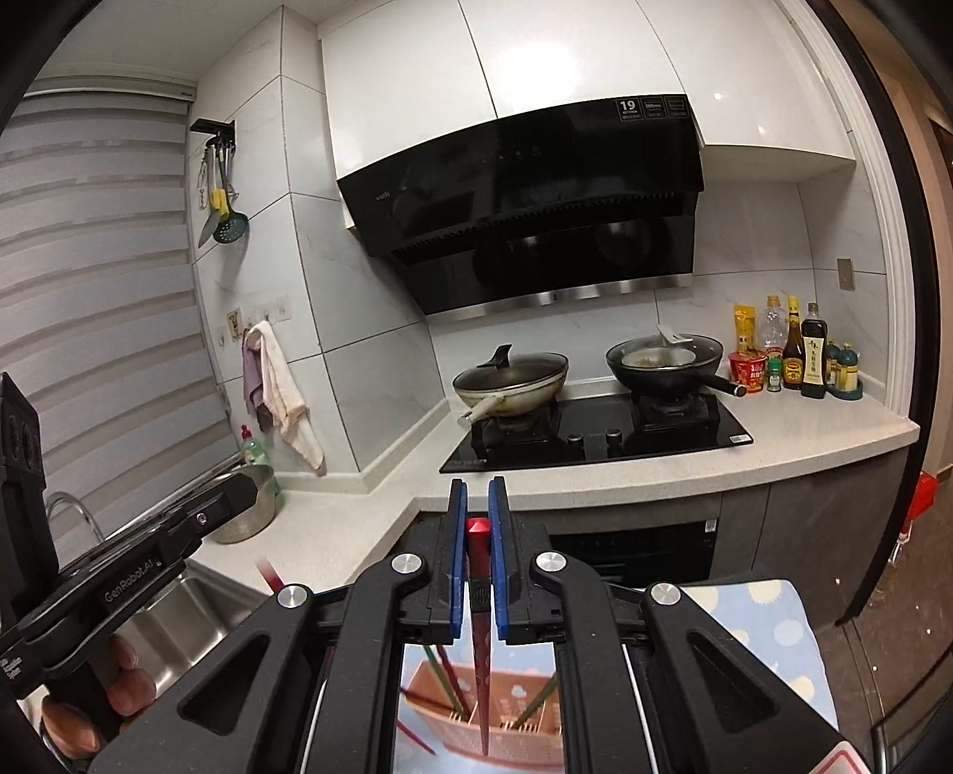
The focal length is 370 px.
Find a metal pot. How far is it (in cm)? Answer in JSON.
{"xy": [504, 385], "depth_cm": 91.7}
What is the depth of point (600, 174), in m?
0.696
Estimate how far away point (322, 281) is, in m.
0.792
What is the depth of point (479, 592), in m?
0.104
